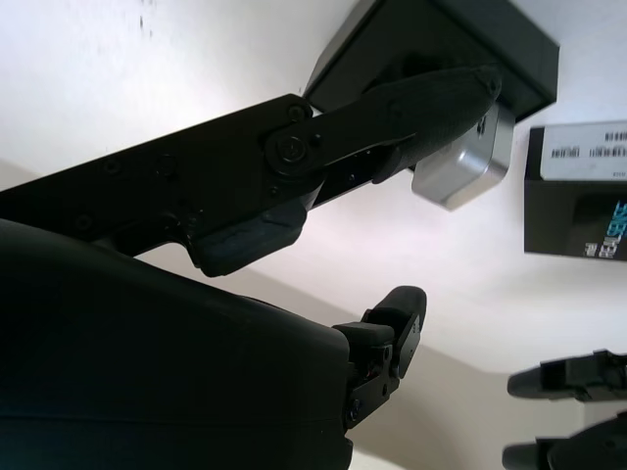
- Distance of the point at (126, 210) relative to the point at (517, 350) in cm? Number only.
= 69.8
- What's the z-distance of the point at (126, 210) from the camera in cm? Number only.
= 7.2
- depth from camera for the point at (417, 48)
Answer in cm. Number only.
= 15.5
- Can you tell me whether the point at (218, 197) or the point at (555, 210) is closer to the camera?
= point at (218, 197)
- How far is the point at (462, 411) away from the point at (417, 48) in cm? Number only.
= 94.0
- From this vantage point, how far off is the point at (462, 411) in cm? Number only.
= 90.1
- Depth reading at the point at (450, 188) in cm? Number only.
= 17.0
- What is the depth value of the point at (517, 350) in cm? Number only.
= 63.6
